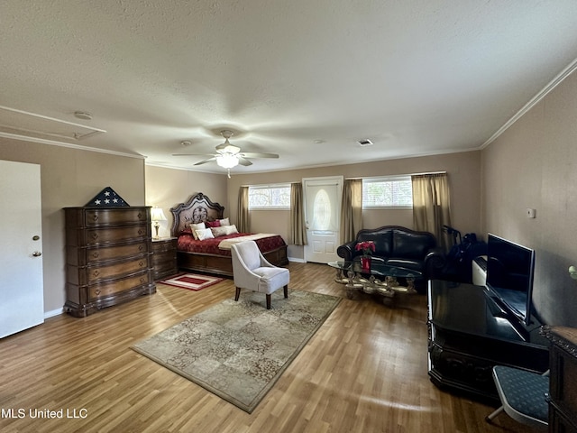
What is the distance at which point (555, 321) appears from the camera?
202cm

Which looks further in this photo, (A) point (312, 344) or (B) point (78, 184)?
(B) point (78, 184)

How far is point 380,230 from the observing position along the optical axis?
16.9ft

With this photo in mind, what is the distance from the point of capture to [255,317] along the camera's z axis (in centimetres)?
323

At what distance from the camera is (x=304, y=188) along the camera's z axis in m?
6.21

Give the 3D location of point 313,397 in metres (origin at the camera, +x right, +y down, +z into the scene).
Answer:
(0.19, 1.42, 1.88)

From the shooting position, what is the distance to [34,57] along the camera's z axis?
60.6 inches

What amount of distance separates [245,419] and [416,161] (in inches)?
200

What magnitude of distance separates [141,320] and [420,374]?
329 cm

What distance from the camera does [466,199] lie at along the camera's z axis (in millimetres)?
4527

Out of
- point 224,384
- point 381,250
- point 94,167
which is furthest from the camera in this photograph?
point 381,250

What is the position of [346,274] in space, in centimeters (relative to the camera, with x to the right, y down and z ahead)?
(105, 105, 435)

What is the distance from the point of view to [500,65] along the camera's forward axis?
1.73 metres

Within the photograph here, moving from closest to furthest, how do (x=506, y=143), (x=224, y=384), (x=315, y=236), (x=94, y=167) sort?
(x=224, y=384)
(x=506, y=143)
(x=94, y=167)
(x=315, y=236)

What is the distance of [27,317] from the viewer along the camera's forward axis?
2.97m

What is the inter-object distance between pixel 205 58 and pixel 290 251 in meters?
5.39

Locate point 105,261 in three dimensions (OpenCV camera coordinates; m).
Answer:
(-2.77, 0.68, 3.63)

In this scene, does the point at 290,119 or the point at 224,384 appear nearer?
the point at 224,384

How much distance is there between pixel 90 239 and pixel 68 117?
5.69 feet

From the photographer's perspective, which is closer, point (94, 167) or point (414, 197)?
point (94, 167)

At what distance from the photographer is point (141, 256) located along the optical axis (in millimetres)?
4113

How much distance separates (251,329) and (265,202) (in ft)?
14.4

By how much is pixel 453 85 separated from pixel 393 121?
0.87 m
